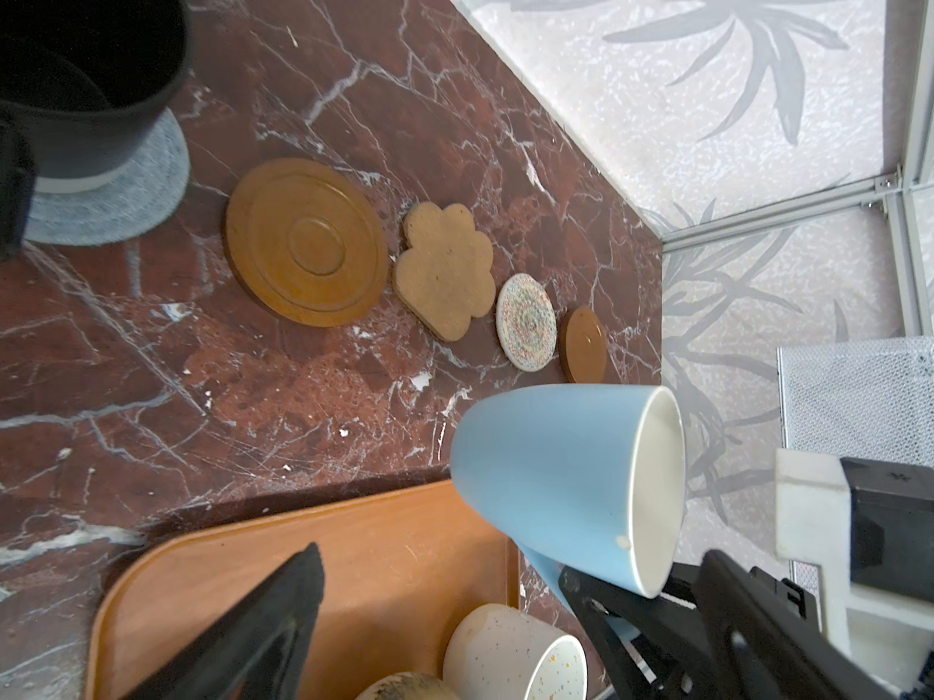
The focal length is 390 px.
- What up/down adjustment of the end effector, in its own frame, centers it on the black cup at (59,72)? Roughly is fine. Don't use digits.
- eleven centimetres up
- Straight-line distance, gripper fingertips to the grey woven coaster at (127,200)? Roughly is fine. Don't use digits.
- twenty-six centimetres
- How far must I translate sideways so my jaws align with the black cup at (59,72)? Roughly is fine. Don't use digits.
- twenty-one centimetres left
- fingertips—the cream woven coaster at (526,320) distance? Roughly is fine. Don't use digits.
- thirty-seven centimetres
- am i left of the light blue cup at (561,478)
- yes
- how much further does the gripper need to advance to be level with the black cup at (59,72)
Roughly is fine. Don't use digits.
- seventeen centimetres
